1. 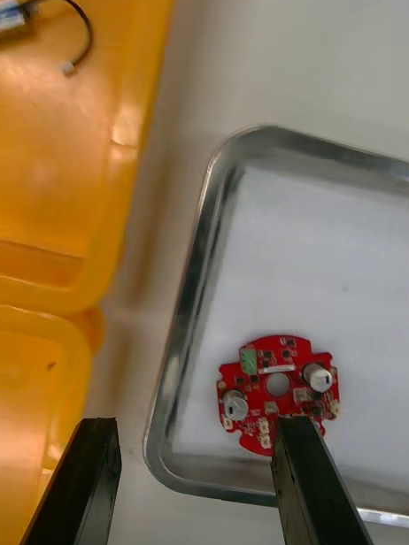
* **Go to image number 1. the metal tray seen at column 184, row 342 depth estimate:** 0.235m
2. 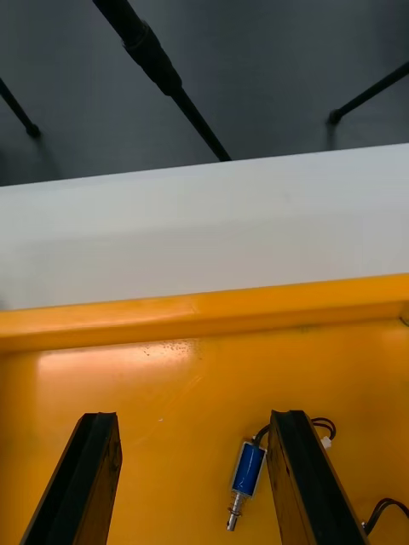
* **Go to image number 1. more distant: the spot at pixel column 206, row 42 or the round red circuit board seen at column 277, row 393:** The round red circuit board seen at column 277, row 393
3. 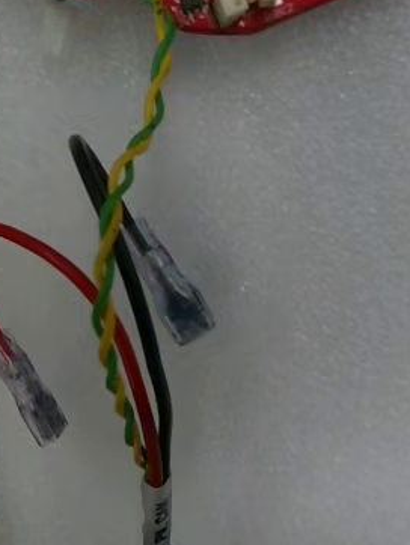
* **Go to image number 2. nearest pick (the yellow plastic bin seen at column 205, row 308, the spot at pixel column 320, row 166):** The yellow plastic bin seen at column 205, row 308
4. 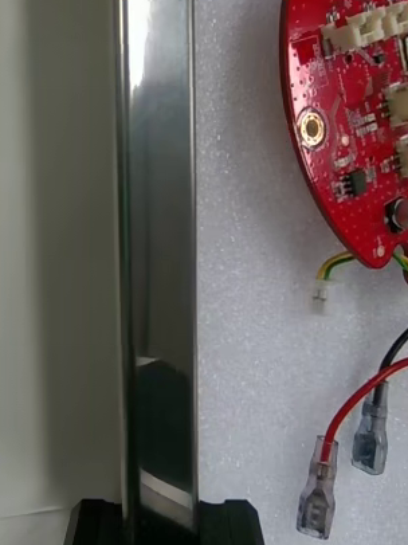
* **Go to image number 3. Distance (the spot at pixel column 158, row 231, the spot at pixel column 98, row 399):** 0.035m
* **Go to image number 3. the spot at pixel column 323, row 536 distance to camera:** 0.116m
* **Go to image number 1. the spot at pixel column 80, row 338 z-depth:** 0.188m
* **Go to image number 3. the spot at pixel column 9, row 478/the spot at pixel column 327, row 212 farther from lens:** The spot at pixel column 9, row 478
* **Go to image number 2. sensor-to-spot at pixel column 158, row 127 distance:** 1.227m
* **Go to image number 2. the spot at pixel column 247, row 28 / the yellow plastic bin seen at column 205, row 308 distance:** 1.513m
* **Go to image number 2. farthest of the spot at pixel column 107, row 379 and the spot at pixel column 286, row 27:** The spot at pixel column 286, row 27
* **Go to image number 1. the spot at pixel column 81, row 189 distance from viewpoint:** 0.237m
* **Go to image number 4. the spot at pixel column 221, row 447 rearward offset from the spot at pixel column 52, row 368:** 0.022m
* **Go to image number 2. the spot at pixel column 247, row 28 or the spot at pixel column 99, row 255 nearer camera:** The spot at pixel column 99, row 255
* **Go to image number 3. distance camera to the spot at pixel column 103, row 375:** 0.110m
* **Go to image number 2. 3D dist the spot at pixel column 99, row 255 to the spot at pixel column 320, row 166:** 0.200m
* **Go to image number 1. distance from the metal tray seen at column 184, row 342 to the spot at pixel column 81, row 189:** 0.126m
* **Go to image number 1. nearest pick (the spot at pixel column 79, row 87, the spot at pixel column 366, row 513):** The spot at pixel column 79, row 87
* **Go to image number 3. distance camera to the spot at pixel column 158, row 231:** 0.101m
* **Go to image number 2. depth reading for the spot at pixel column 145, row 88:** 1.278m
